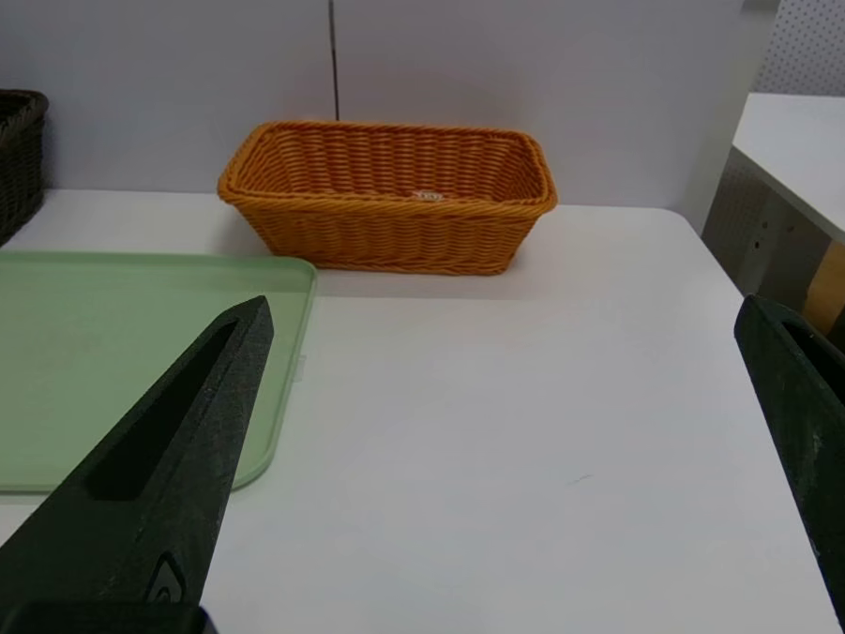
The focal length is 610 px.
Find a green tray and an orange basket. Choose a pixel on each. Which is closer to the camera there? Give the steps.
Green tray: at (8, 345), depth ~ 45.8 cm
Orange basket: at (455, 221), depth ~ 51.8 cm
Compare the depths: 45.8 < 51.8
Closer to the camera: green tray
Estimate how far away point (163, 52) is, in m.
0.603
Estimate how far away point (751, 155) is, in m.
0.888
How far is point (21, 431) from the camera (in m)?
0.392
